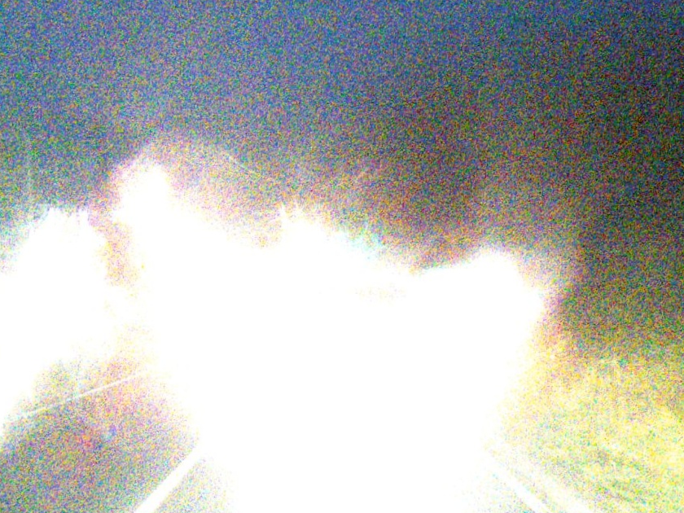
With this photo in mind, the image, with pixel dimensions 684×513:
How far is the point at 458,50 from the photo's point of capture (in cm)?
4080

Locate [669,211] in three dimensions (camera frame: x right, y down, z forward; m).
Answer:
(5.67, -0.74, 22.70)

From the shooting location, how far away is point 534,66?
40476 mm

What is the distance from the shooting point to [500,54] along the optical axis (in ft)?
134

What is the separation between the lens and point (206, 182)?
1135 centimetres

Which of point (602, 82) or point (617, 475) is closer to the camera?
point (617, 475)

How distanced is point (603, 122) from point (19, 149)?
678 inches

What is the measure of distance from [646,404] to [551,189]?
25593mm

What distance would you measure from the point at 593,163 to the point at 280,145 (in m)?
30.4

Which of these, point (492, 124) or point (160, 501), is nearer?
point (160, 501)

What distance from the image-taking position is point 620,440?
12673 millimetres

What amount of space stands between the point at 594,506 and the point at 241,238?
3731mm

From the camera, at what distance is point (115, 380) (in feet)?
89.5

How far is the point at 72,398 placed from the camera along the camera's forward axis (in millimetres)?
22357

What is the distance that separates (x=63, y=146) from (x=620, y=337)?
1523 cm

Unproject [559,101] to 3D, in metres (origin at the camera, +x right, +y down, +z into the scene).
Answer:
(6.69, -4.54, 40.45)

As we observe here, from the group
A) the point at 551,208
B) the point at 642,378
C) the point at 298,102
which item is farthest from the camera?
the point at 551,208

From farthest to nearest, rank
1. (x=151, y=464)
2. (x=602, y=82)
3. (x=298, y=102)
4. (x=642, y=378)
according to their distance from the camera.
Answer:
(x=602, y=82)
(x=642, y=378)
(x=151, y=464)
(x=298, y=102)

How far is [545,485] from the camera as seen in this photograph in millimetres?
11079

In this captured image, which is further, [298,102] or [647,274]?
[647,274]

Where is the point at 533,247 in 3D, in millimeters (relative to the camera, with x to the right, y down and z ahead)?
(5936, -279, 40663)

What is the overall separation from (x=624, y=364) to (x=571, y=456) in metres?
7.61

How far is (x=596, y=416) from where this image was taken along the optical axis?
14931mm
